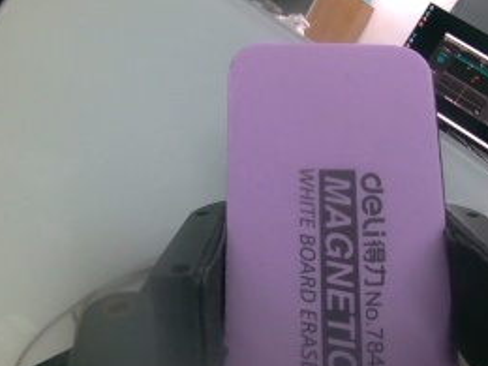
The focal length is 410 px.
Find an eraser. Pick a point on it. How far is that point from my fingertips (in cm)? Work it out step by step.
Where the fingertips would meet: pixel (328, 231), depth ≈ 11.2 cm
Eraser: pixel (342, 361), depth ≈ 8.4 cm
Ahead = object depth - fingertip depth = 8.4 - 11.2 = -2.8 cm
Right of the fingertips ≈ 0.1 cm
Down from the fingertips ≈ 2.5 cm
Distance = √(ahead² + right² + down²) = √((-2.8)² + 0.1² + 2.5²) = 3.8 cm
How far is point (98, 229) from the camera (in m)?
0.16
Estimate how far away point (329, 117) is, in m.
0.09
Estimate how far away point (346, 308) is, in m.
0.09
